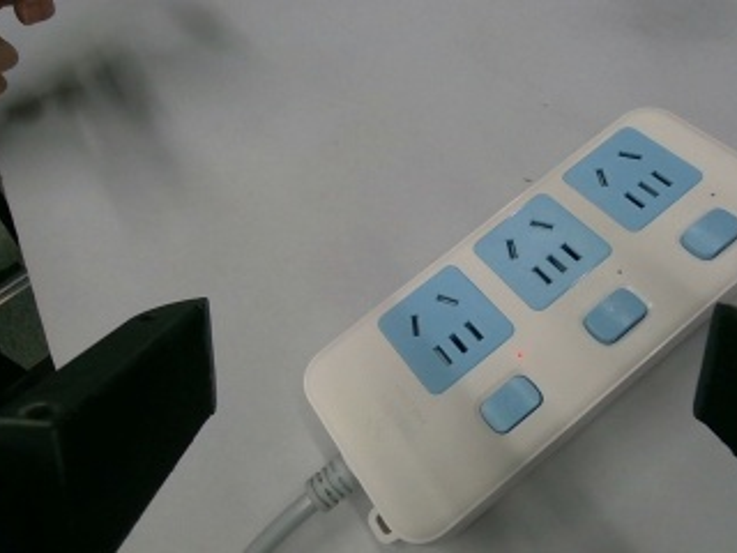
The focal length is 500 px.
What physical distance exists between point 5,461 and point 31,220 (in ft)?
0.970

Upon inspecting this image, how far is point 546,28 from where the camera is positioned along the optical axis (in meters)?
0.253

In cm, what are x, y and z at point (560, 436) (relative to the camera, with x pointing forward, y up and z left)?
(14.0, -4.6, -5.5)

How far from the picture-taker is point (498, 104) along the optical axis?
0.239m

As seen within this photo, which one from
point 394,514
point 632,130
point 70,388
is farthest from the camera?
point 632,130

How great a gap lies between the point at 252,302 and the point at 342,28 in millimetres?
182

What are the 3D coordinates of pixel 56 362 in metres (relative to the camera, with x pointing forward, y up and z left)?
(0.246, -0.041, 0.147)

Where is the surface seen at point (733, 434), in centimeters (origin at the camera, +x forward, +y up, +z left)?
(8.1, -2.7, -6.2)

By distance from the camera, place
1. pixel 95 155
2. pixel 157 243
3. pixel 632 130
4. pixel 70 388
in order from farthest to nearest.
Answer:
pixel 95 155 > pixel 157 243 > pixel 632 130 > pixel 70 388

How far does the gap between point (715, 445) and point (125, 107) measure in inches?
14.15

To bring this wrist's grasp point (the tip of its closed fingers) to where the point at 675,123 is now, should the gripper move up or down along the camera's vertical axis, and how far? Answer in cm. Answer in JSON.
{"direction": "up", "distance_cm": 6.2}

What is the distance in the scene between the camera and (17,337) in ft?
4.107

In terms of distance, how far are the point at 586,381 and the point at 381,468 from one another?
0.217 feet

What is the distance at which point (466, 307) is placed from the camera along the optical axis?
16.4cm

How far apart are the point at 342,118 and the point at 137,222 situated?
12.3cm

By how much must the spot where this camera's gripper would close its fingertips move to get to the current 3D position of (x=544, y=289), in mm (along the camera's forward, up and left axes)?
(48, 2, -41)

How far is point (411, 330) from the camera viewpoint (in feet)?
0.545

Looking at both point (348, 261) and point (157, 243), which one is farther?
point (157, 243)

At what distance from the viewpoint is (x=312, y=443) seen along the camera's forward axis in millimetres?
190

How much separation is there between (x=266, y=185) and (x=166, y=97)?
0.117 m

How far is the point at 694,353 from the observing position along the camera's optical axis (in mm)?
163

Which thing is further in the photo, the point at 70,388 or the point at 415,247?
the point at 415,247

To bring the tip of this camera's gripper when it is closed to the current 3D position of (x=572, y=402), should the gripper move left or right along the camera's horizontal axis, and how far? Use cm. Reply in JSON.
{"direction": "right", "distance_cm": 4.3}

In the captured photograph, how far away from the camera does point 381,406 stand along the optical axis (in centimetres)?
15.8

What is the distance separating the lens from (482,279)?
16.7cm

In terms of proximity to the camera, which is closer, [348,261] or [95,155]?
[348,261]

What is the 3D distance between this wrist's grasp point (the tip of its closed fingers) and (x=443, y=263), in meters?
0.065
